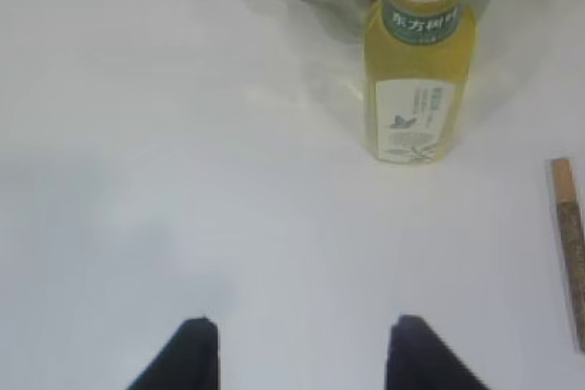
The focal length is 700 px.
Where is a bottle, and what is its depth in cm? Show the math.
Pixel: (422, 30)
Endpoints: (365, 35), (474, 35)
Apparent size = 474 - 365 = 109 px
Real size ≈ 5.8 cm
Distance = focal length · real size / apparent size = 700 · 5.8 / 109 = 37.2 cm
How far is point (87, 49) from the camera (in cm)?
56.2
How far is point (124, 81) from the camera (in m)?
0.547
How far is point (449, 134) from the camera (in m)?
0.460
